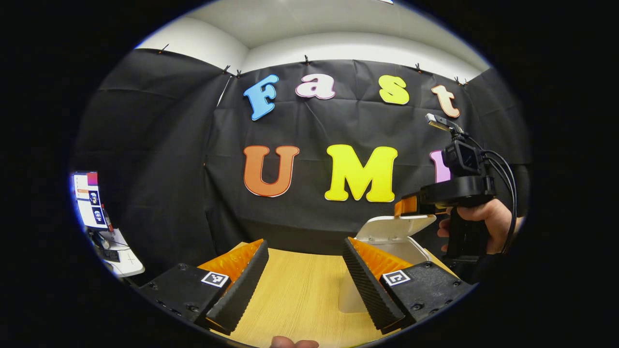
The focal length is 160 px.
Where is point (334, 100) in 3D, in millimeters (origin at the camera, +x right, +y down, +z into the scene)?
(130, -437, 690)

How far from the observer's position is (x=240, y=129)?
73.0 centimetres

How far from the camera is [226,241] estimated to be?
0.712 metres

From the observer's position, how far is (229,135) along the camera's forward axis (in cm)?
71.1

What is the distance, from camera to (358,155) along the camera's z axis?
0.675m

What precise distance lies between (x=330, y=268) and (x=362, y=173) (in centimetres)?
52.6

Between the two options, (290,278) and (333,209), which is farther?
(333,209)

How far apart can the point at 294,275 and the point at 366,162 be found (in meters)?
0.656

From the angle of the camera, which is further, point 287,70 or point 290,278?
point 287,70

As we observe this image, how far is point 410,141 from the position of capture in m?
0.618

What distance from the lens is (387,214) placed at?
638mm

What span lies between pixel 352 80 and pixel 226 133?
0.762 meters

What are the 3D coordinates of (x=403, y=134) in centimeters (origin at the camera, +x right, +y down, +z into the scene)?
(46.8, -23.3, 63.3)

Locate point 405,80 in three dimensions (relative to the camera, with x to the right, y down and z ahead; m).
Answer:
(0.578, -0.647, 0.611)

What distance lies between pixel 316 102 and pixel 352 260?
776 millimetres

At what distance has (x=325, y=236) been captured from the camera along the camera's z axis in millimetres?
685

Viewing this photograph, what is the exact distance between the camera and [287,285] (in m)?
0.440

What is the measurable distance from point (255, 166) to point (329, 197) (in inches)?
15.67

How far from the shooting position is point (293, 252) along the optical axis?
704 millimetres

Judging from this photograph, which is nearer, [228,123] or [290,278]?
[290,278]

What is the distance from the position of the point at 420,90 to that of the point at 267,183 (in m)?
1.071
